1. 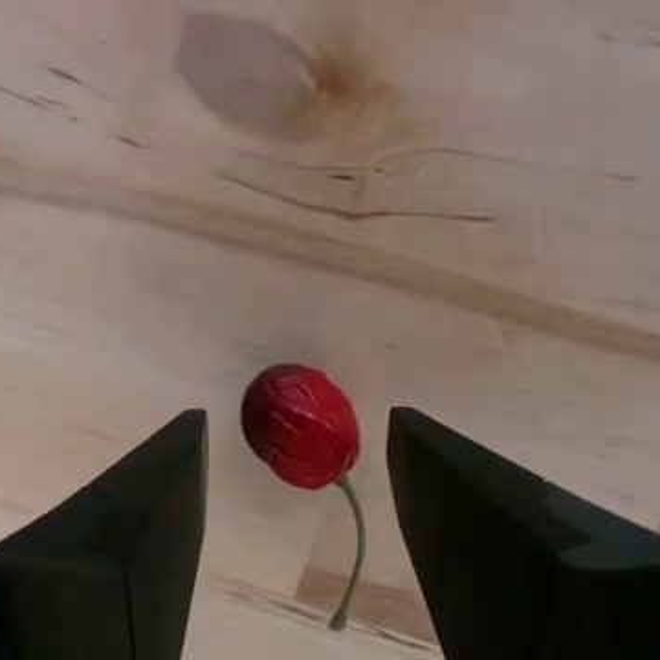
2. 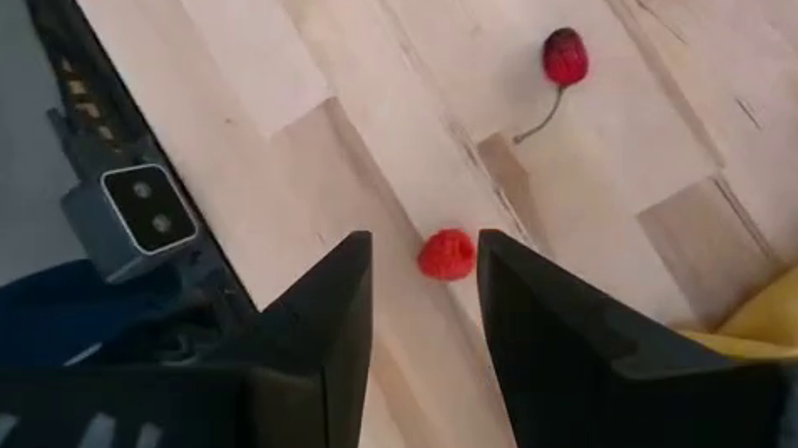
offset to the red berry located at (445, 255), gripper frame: right 0.8 in; down 2.6 in; forward 4.5 in
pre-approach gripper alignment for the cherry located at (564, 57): right 2.6 in; up 0.6 in
